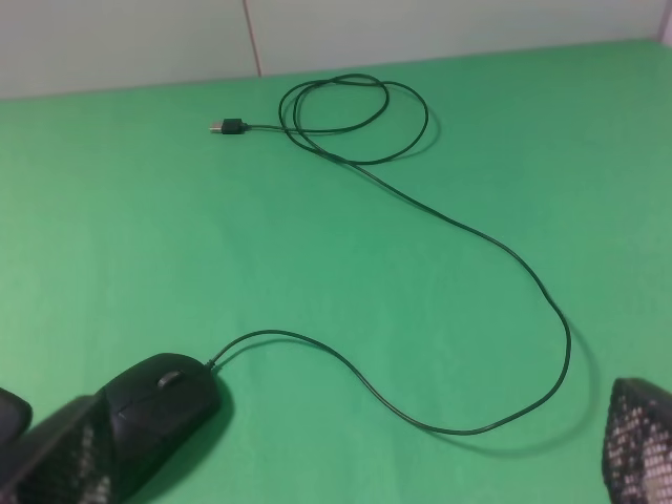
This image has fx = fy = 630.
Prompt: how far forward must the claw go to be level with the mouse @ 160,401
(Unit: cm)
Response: around 22.2 centimetres

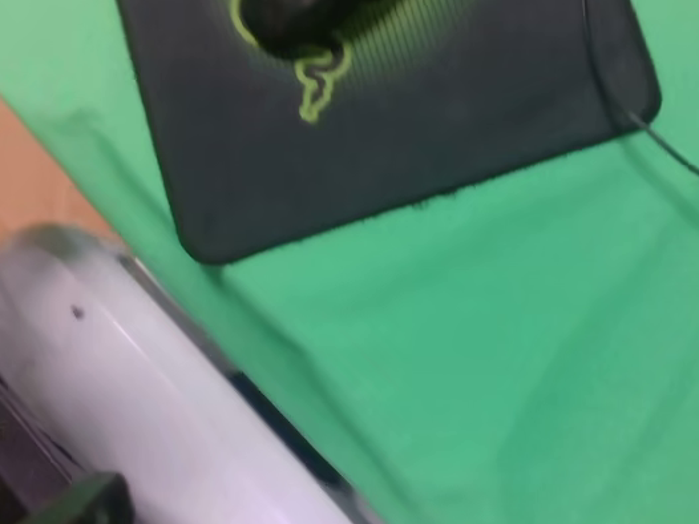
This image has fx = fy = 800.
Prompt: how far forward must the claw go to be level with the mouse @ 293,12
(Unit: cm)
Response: around 31.5 centimetres

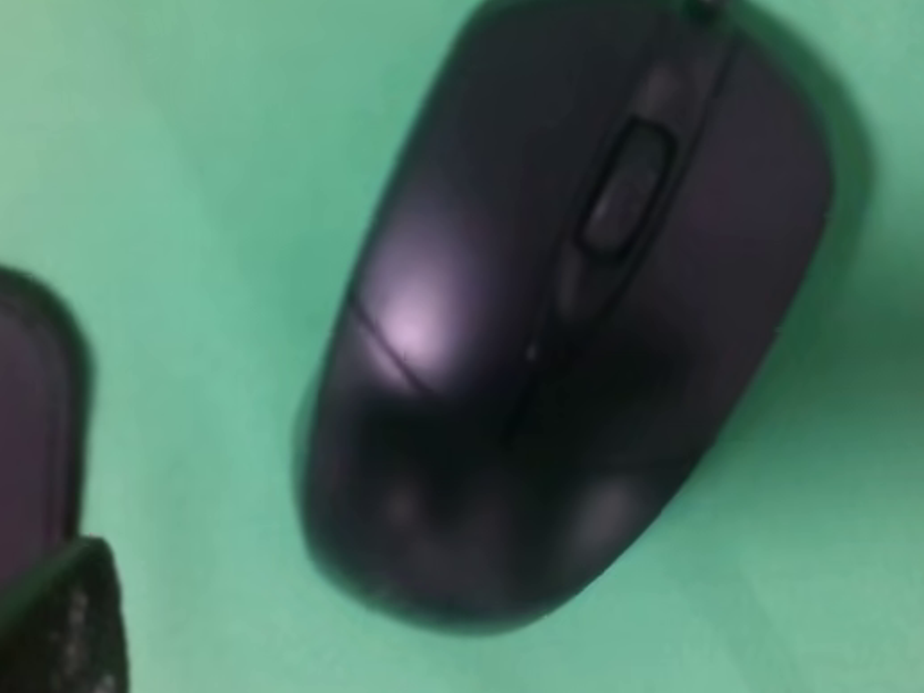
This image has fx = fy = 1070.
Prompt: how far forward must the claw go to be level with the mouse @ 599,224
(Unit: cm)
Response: around 3.9 centimetres

